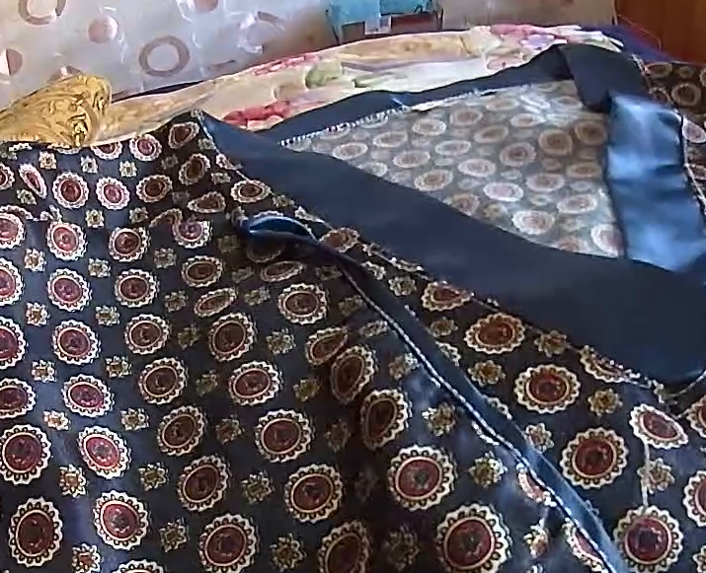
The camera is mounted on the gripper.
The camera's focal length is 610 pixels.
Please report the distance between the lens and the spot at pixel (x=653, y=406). 13.2 cm.
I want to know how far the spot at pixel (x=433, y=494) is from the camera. 11.7 cm.
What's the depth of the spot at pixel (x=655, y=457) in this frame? 12.0 cm.
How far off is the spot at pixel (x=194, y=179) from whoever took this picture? 24.9 cm.
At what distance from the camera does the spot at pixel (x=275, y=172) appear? 25.2 cm.
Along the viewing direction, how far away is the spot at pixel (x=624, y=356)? 14.4 cm.
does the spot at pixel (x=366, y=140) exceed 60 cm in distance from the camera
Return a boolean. False
